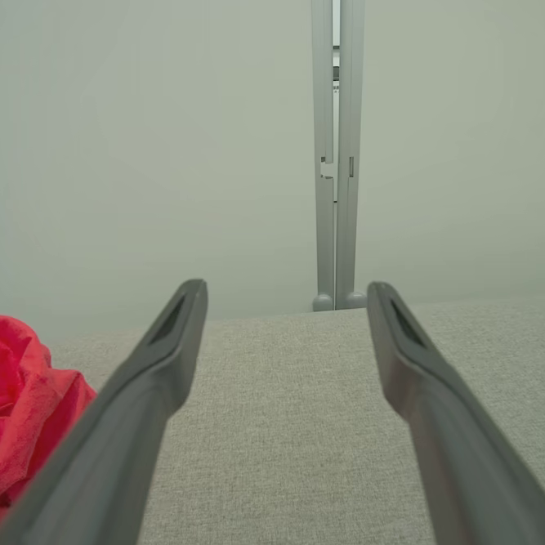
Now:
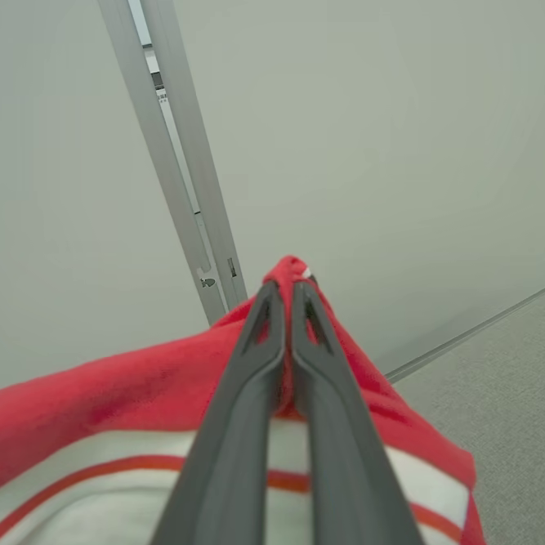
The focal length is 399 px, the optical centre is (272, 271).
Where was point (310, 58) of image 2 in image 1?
out of view
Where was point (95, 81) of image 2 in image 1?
out of view
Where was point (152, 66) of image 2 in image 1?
out of view
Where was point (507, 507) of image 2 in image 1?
out of view
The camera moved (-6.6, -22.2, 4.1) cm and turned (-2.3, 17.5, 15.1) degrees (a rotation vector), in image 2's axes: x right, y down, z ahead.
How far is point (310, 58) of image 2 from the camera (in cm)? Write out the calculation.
Same point in image 1: out of view, so can't triangulate
Estimated depth ≈ 56.3 cm
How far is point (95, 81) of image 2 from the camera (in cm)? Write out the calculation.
Same point in image 1: out of view, so can't triangulate
Estimated depth ≈ 46.6 cm
